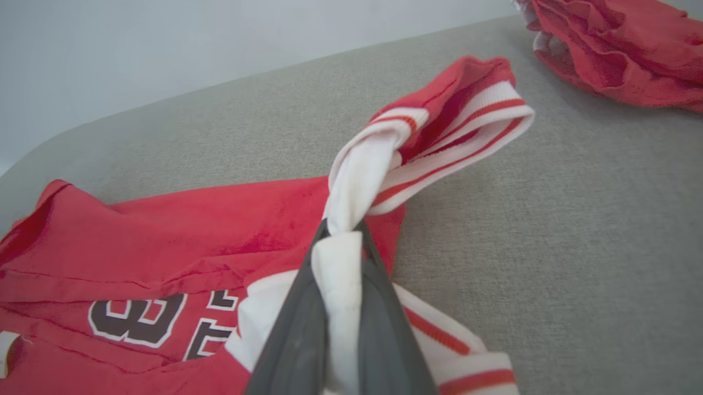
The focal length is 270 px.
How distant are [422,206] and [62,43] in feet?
2.707

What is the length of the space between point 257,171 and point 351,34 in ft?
1.325

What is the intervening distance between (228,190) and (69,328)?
0.143 m

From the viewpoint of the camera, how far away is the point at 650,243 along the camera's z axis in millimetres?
129

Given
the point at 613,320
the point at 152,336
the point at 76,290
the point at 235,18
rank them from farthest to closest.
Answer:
1. the point at 235,18
2. the point at 76,290
3. the point at 152,336
4. the point at 613,320

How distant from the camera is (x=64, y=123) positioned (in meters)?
0.711

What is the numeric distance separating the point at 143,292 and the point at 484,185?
229 mm

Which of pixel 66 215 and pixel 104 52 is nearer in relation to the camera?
pixel 66 215

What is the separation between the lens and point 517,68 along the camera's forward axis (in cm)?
23.6

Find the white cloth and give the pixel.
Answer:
(340, 263)

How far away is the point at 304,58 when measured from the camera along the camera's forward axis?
54.1 centimetres

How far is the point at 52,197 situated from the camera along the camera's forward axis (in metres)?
0.222

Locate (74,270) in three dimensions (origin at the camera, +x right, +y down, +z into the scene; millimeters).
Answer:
(-205, 56, 193)

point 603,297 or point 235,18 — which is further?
point 235,18

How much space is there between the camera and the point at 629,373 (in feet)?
0.344

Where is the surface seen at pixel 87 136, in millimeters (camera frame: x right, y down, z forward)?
(-396, -90, 394)

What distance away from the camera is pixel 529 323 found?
0.124m

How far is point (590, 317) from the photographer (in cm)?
11.9
